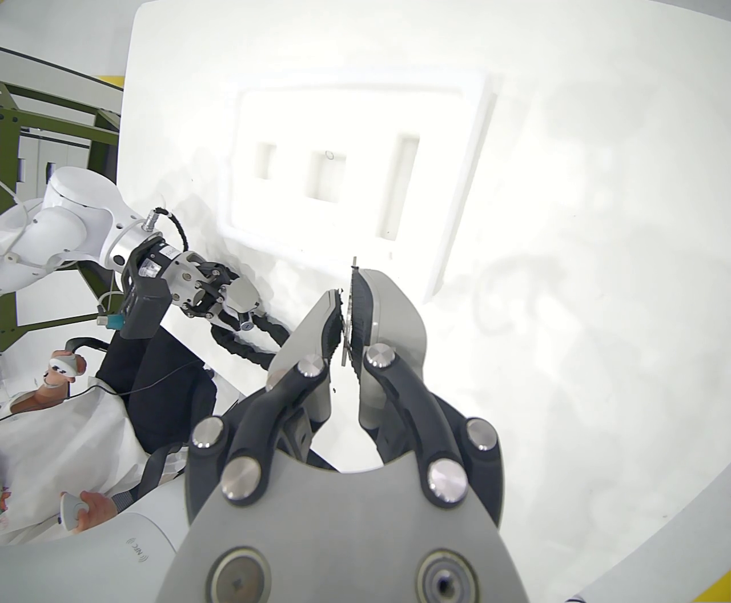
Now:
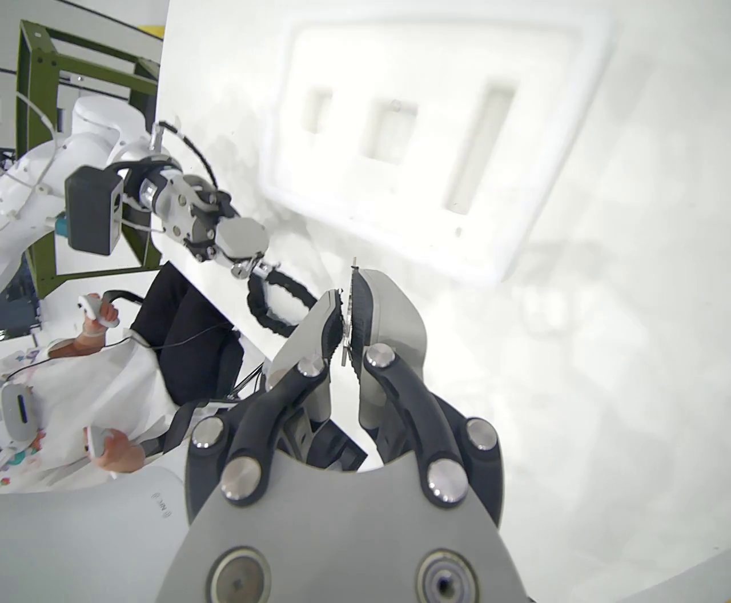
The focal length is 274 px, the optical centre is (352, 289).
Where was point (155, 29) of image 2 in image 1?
[114, 80]
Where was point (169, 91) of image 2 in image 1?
[130, 143]
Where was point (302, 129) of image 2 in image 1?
[253, 176]
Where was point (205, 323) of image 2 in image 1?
[173, 364]
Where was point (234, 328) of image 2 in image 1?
[206, 366]
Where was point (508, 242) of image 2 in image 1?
[431, 260]
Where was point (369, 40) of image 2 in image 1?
[304, 101]
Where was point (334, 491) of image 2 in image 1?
on the gripper
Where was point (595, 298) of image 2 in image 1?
[511, 300]
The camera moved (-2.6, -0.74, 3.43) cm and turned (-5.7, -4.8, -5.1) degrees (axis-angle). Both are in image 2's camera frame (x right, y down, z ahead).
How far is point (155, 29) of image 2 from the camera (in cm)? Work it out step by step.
Same point in image 1: (114, 80)
Lens distortion: too large to triangulate
Depth ~ 137.7 cm
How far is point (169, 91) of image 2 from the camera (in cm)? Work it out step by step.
Same point in image 1: (130, 143)
Lens distortion: too large to triangulate
Depth ~ 48.6 cm
